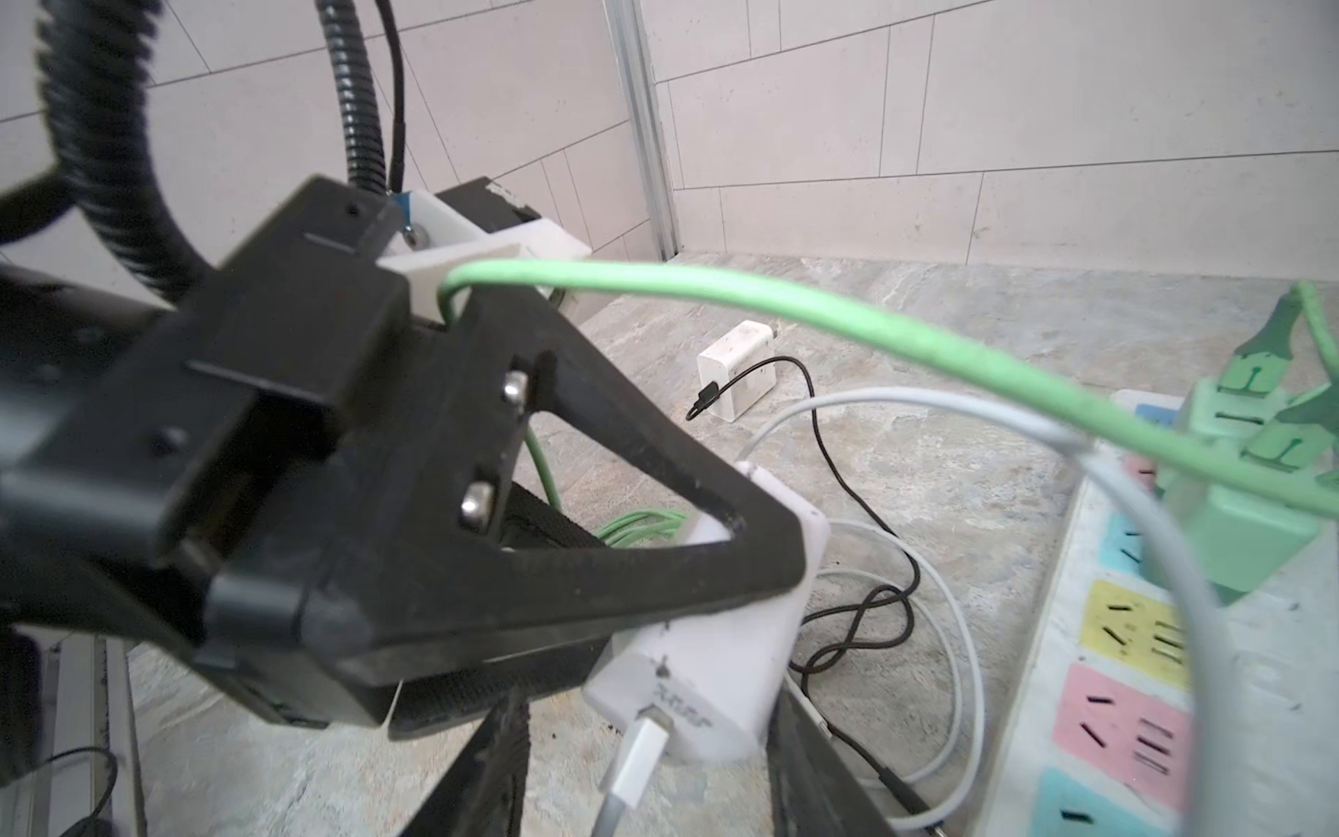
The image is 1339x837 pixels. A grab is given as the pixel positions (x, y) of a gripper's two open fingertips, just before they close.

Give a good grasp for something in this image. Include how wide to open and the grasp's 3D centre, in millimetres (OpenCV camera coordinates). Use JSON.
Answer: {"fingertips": [[696, 392], [786, 361]], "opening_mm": 77, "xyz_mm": [78, -55, 380]}

